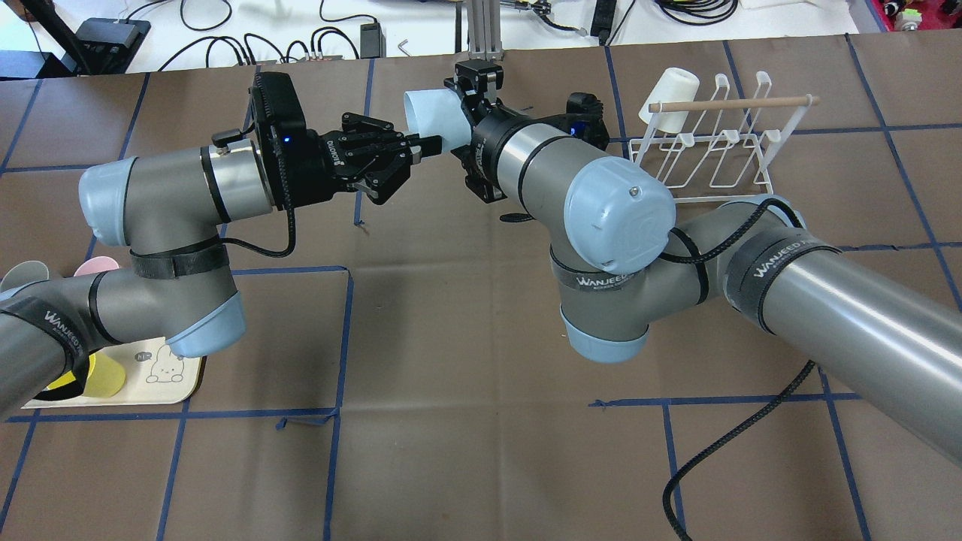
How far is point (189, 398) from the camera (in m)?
0.810
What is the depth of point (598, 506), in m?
0.722
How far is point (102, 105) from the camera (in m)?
1.090
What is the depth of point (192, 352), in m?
0.510
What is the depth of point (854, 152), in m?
0.939
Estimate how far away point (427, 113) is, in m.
0.566
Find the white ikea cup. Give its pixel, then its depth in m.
(676, 85), 0.819 m
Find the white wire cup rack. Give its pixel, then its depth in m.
(727, 150), 0.949 m
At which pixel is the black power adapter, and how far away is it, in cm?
(372, 40), 120.9 cm
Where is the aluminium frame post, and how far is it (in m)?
(485, 43), 1.034 m
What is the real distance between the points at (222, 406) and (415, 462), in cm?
31.3
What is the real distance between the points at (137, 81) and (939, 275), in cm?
152.8
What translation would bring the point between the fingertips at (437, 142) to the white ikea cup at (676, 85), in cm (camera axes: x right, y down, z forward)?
35.1, -14.7, 23.7
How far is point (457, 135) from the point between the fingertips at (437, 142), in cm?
2.4
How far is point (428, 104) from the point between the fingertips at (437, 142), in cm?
4.2
